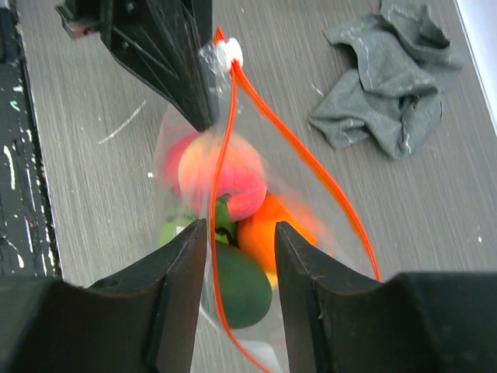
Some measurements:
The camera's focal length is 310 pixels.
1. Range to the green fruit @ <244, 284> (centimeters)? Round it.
approx. 25 centimeters
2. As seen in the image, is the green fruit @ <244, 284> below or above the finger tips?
below
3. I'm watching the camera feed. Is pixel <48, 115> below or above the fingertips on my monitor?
above
